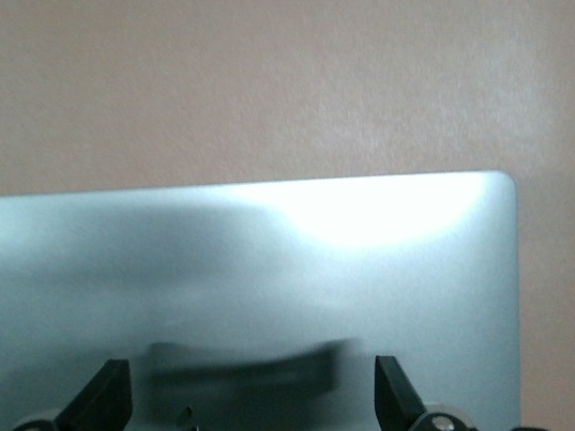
Operator: Camera distance of the surface at [212, 94] in cm?
Robot: 16.7
Operator: Find the depth of the surface at [201, 199]. [cm]
Robot: 16.5
Operator: Tell me the distance from the camera to the surface at [16, 380]. [cm]
Robot: 15.8
Operator: What distance separates the surface at [136, 408] from the surface at [201, 199] in cm?
Robot: 8.8
Operator: The surface at [282, 415] is less than 30 centimetres from camera, true?
Robot: Yep.
Operator: Please report the distance between the lens and the surface at [520, 278]. [cm]
Robot: 19.3
